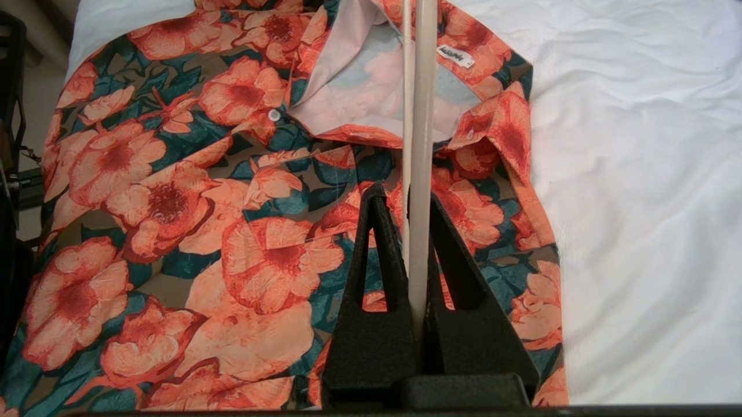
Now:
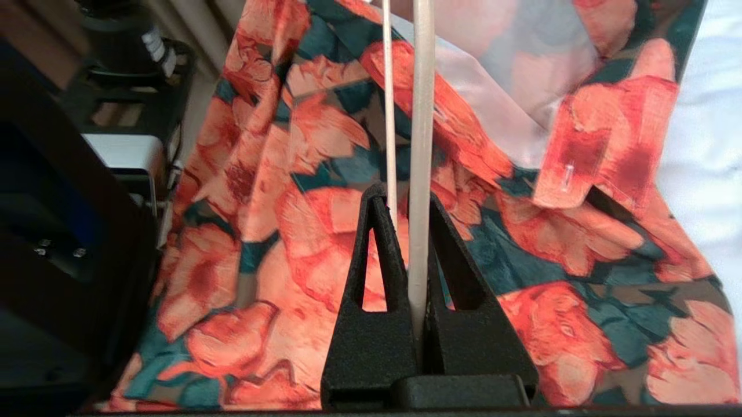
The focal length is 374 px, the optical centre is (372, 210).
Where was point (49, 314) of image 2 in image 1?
out of view
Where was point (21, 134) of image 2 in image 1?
out of view
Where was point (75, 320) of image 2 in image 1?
out of view
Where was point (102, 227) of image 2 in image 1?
out of view
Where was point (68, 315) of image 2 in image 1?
out of view
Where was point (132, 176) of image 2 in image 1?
out of view
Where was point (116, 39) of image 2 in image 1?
out of view
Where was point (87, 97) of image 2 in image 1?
out of view
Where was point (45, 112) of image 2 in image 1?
out of view
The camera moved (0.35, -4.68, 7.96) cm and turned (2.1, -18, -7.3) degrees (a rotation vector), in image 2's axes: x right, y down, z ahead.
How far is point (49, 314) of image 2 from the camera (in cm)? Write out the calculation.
Match in image 1: out of view, so can't triangulate
Depth by eye ≈ 27.3 cm
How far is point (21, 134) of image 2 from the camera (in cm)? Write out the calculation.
Match in image 1: out of view, so can't triangulate
Depth by eye ≈ 25.0 cm
